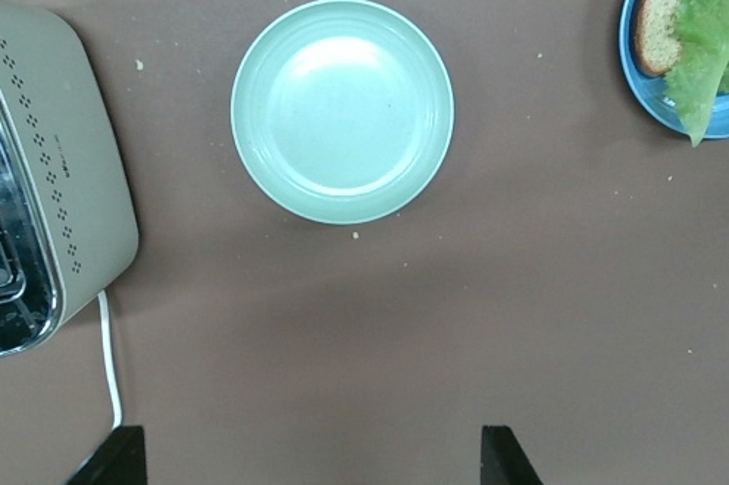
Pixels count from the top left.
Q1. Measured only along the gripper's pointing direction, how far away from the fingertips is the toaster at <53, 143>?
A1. 24.6 centimetres

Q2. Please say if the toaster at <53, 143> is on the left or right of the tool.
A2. Left

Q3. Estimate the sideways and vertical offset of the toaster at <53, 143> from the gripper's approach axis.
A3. Left 20.1 centimetres; up 9.7 centimetres

